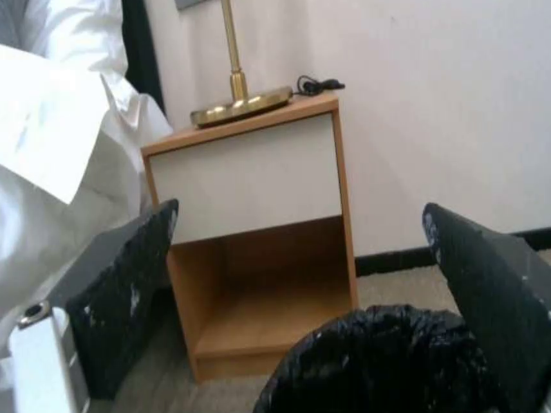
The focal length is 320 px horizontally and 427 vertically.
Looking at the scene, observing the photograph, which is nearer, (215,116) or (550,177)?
(215,116)

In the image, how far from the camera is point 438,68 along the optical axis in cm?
80.0

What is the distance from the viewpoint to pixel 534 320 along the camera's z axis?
0.258 ft

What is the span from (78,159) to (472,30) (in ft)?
2.858

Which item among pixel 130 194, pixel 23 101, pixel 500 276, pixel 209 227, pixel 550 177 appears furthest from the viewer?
pixel 550 177

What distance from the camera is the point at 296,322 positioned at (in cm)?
72.6

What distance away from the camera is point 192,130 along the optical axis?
0.675 m

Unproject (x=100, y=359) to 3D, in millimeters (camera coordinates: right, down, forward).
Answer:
(-47, 31, 84)

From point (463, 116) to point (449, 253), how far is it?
84.0 centimetres

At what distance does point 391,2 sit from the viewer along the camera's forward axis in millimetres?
786

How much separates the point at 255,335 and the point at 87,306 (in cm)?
68.1

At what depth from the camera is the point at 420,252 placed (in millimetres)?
908

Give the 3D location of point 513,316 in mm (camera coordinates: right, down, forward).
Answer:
(67, 23, 86)

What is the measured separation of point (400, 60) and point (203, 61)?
534 millimetres

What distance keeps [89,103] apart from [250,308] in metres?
0.546

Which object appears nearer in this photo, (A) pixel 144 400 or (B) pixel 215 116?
(B) pixel 215 116

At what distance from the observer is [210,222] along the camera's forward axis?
0.634 meters

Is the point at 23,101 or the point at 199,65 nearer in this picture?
the point at 23,101

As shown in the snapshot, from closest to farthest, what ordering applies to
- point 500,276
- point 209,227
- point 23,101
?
point 500,276
point 23,101
point 209,227

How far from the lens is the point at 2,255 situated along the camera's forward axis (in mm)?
357

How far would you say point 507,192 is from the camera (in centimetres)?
83.9

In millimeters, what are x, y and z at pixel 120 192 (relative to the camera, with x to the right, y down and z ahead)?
(-257, -17, 520)

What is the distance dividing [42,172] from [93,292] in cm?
36.0
